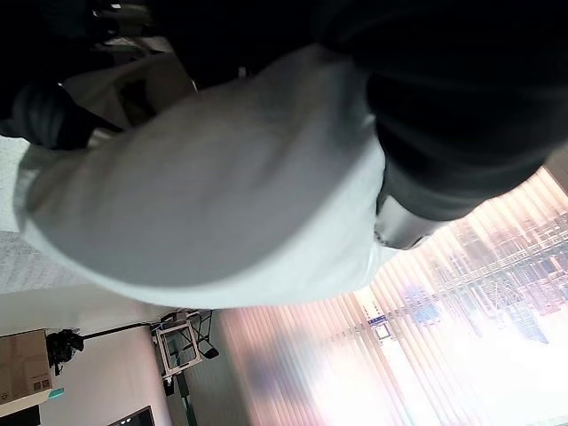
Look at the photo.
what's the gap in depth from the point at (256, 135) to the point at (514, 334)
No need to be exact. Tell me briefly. It's 42 inches farther away.
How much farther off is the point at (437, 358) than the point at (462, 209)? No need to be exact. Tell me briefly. Roughly 48 inches farther from the camera.
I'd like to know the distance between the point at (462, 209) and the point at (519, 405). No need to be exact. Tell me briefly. Straight line: 59 inches.
